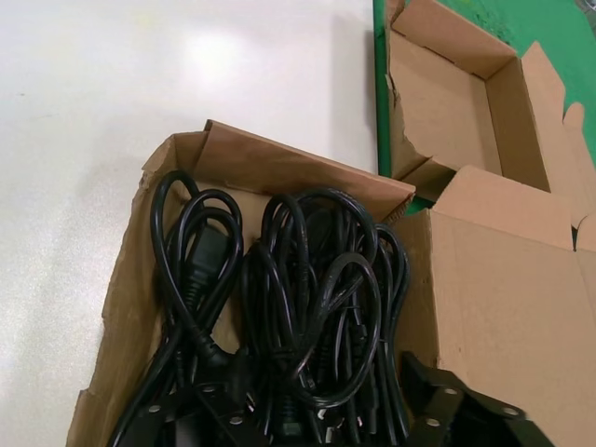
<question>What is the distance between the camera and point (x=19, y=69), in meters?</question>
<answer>About 0.26 meters.</answer>
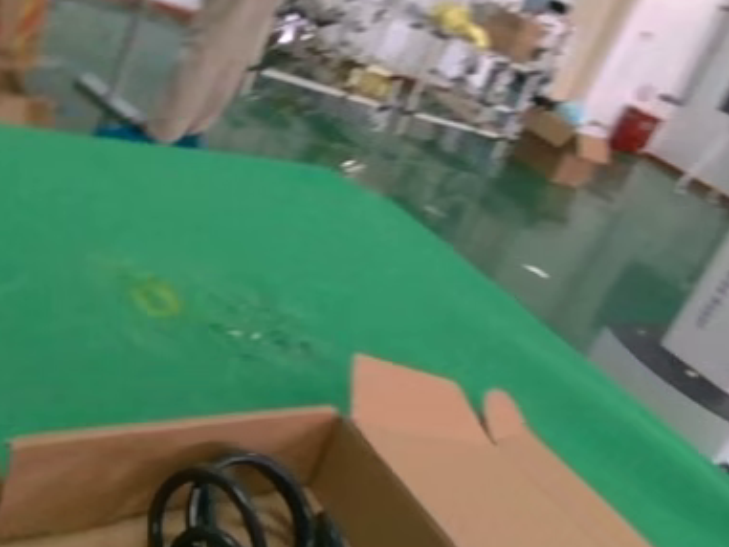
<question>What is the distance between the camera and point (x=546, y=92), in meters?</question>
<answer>About 5.69 meters.</answer>
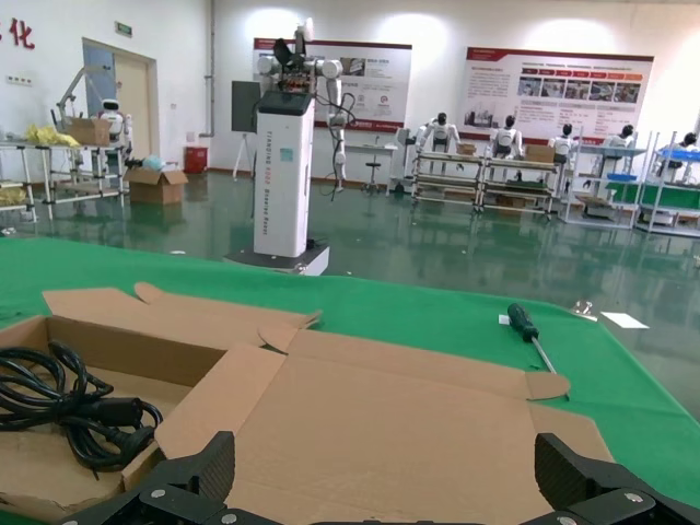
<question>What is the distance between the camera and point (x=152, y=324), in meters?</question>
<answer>About 0.49 meters.</answer>
